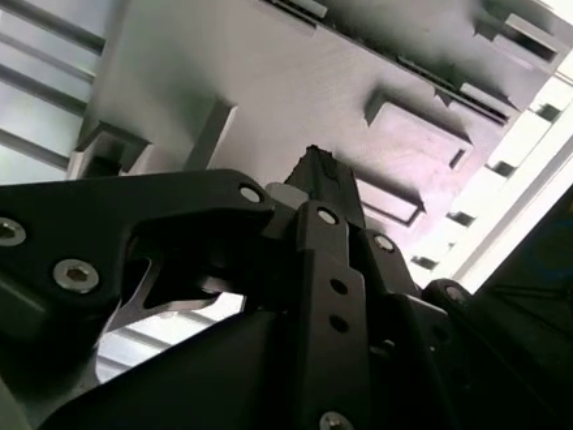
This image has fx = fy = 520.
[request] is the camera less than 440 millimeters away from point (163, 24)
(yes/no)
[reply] yes
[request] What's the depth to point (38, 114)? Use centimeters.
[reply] Estimated at 29.8 centimeters.
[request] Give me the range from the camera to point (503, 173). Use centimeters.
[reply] It's 30.8 centimeters away.
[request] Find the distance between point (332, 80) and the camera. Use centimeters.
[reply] Looks like 27.4 centimeters.
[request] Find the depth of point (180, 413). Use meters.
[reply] About 0.067 meters from the camera.
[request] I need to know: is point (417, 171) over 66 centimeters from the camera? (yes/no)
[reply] no
